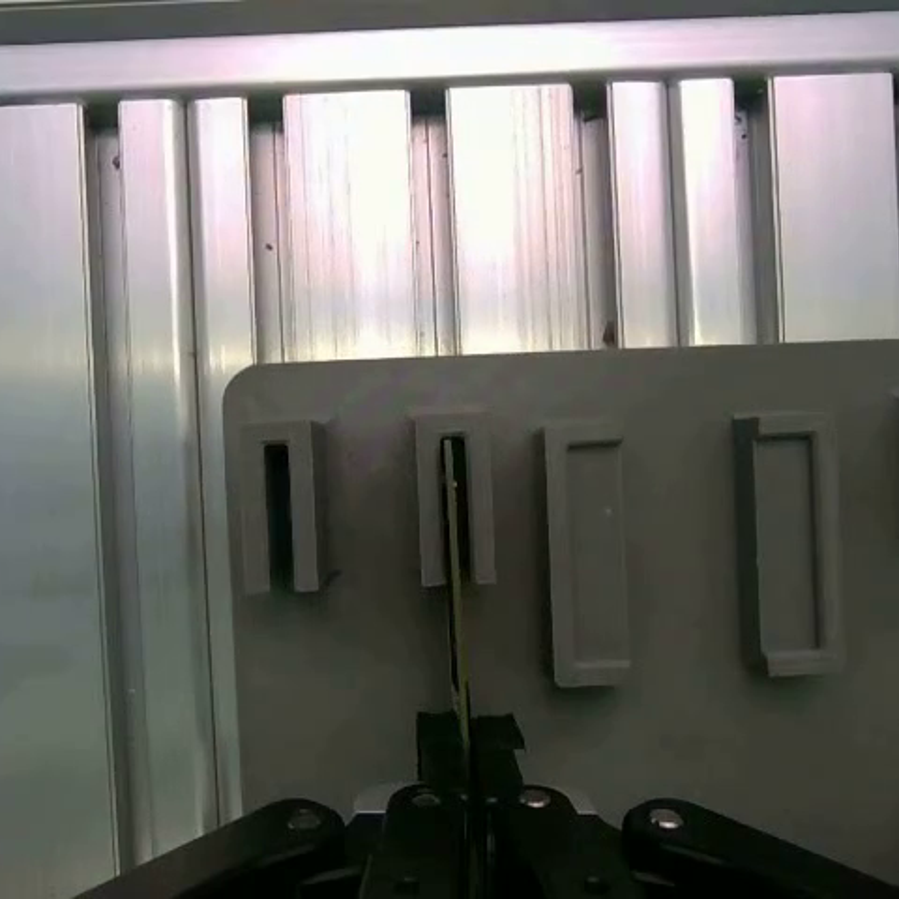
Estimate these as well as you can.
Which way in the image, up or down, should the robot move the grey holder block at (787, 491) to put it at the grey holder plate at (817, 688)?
down

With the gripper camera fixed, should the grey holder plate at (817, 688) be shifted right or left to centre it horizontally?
left

